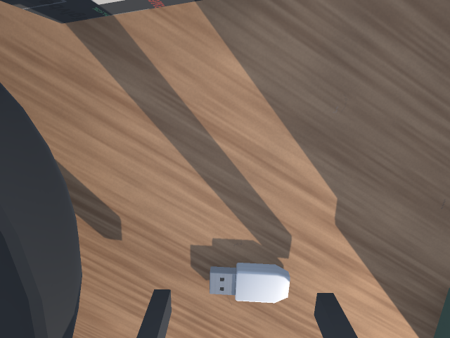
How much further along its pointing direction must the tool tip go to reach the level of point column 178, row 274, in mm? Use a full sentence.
In the pointing direction, the distance still to close between the jaws and point column 178, row 274 is 14mm.
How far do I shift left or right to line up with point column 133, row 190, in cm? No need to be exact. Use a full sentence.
I need to move sideways to line up with point column 133, row 190, and the move is 5cm left.
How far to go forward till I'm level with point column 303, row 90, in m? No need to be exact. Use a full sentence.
The gripper's remaining advance to be level with point column 303, row 90 is 0.01m.
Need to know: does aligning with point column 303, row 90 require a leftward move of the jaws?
No.
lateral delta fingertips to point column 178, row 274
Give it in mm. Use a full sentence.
The left-right offset of point column 178, row 274 with respect to the end effector is 30mm left.
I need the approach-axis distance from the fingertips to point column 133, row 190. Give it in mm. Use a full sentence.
Point column 133, row 190 lies ahead of the gripper tips, along the gripper axis, by 13mm.
